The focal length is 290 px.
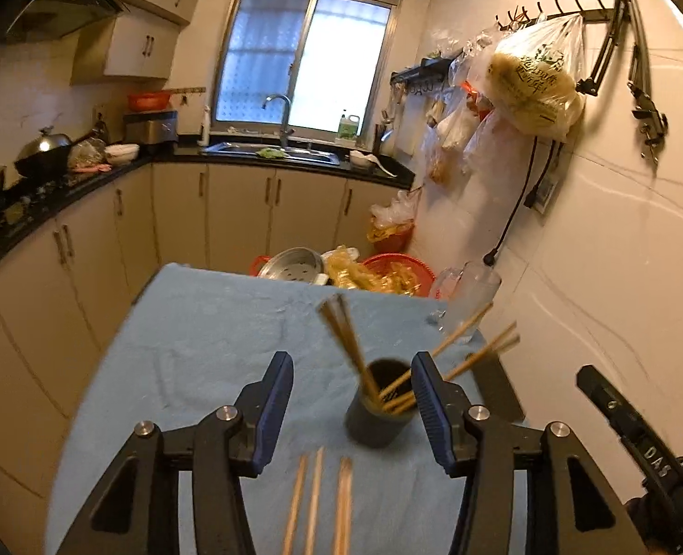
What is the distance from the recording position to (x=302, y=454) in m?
0.296

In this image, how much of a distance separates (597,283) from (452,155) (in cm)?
75.1

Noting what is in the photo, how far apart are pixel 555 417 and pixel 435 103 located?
1.328 metres

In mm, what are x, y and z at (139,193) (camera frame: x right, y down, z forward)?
(-1050, -443, 1174)

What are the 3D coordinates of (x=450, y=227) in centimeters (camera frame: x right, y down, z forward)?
(40.3, -18.6, 100.1)

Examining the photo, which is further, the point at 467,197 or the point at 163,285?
the point at 467,197

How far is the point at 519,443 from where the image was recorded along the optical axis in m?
0.059

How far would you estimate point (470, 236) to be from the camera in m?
0.856

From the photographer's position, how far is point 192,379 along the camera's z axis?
0.346 metres

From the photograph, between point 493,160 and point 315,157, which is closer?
point 493,160

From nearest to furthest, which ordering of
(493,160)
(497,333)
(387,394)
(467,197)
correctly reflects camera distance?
(387,394) < (493,160) < (497,333) < (467,197)

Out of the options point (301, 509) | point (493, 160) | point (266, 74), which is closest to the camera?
point (301, 509)

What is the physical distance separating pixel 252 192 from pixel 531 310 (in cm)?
133.3

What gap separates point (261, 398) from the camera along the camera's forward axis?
0.289 feet

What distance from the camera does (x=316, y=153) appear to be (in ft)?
5.363

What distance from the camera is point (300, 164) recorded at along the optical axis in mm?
1345

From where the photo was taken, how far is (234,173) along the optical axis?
1.323m

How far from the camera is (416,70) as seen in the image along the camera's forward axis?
109.9 centimetres

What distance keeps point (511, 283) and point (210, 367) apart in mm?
693

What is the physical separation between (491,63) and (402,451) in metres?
0.717

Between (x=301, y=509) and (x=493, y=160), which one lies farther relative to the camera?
(x=493, y=160)

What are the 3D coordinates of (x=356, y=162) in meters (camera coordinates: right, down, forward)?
(0.077, -0.611, 1.438)

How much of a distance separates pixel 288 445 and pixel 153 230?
161.4cm
